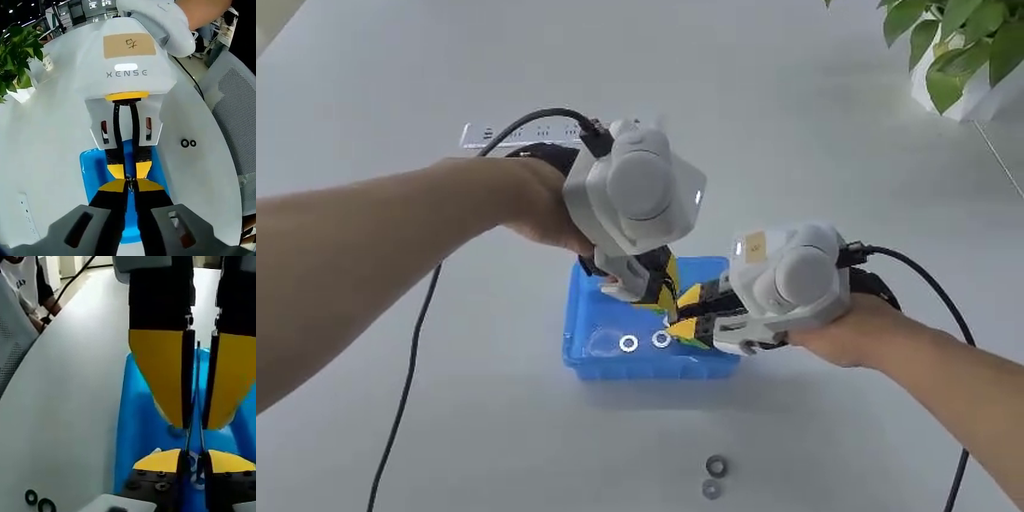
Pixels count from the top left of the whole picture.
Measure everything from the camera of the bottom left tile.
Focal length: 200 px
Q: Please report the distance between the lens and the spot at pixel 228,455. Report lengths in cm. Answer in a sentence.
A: The distance from the camera to the spot at pixel 228,455 is 9.1 cm.
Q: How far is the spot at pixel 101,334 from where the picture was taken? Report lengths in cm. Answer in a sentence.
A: The depth of the spot at pixel 101,334 is 32.7 cm.
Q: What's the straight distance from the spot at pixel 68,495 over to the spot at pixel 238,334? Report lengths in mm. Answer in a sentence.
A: The spot at pixel 238,334 lies at a distance from the spot at pixel 68,495 of about 174 mm.
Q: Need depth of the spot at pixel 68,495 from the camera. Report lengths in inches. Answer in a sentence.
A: The spot at pixel 68,495 appears at a camera distance of 5.9 in.
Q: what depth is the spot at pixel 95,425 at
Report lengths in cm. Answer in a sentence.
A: The spot at pixel 95,425 lies at roughly 19.8 cm from the camera.
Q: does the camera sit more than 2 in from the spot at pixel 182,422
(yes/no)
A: Yes.
